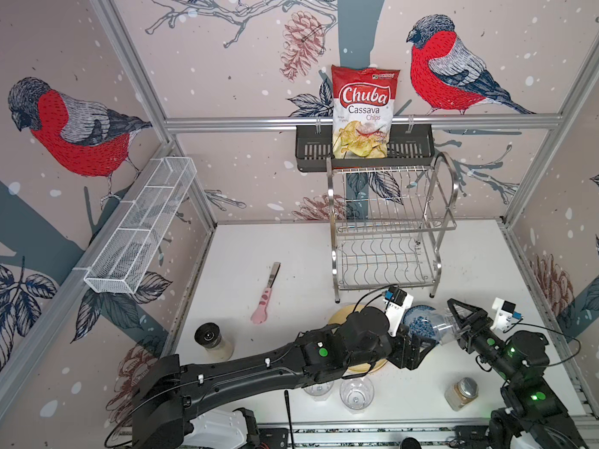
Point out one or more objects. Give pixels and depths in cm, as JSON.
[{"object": "red cassava chips bag", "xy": [364, 97], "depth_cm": 84.2}, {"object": "chrome two-tier dish rack", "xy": [389, 235], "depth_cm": 111.9}, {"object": "black lid spice jar", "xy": [208, 335], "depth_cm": 81.2}, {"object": "white wire mesh basket", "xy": [140, 223], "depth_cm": 80.3}]
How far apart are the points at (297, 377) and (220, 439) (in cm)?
23.0
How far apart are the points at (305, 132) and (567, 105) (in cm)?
77.2
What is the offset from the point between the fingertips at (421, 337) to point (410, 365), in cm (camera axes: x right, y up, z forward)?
-4.1, -3.0, -8.3
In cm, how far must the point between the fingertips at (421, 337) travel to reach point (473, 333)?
10.8
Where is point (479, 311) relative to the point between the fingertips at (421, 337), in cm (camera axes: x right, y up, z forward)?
13.2, 5.4, 0.9
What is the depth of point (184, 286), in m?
1.101
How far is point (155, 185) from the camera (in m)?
0.880
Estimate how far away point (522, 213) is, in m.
1.199
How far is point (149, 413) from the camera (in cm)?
43.7
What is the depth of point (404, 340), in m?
0.586
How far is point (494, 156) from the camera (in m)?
1.076
